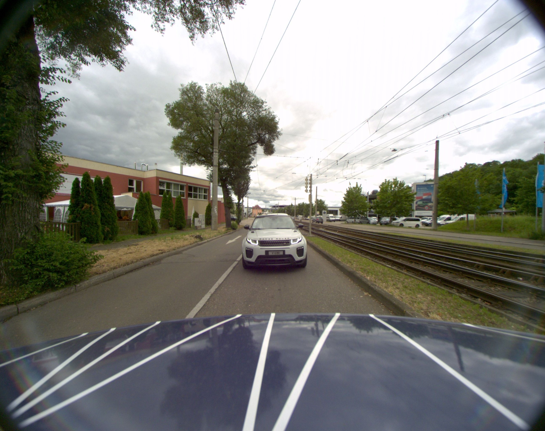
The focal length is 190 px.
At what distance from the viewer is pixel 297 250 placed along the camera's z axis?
508 cm

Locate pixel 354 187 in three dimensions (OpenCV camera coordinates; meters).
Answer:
(18.80, -6.91, 44.36)

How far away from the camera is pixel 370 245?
1078 centimetres

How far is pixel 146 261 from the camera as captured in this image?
6.81m

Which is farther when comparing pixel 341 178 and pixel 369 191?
pixel 369 191

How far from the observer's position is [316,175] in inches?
792

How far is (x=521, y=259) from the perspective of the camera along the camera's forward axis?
811 centimetres

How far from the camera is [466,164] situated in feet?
70.4

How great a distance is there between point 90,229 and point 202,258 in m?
6.16

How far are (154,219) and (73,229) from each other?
18.0ft

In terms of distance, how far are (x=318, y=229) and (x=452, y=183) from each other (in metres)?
15.5

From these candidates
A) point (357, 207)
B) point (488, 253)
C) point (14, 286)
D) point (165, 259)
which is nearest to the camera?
point (14, 286)

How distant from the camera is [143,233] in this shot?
1304 cm

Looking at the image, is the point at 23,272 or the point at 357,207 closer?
the point at 23,272

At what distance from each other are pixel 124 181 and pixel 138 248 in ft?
60.4

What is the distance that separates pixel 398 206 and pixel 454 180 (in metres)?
8.38

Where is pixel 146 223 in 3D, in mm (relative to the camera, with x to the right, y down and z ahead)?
(-8793, 380, 13219)

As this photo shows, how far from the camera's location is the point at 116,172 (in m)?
21.6

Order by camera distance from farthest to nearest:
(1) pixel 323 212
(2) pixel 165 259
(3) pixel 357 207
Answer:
1. (1) pixel 323 212
2. (3) pixel 357 207
3. (2) pixel 165 259

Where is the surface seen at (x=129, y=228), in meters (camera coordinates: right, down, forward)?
(-9.14, 0.68, 12.15)

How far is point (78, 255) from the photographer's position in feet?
13.9

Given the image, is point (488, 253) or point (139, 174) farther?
point (139, 174)

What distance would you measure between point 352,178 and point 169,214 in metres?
18.8
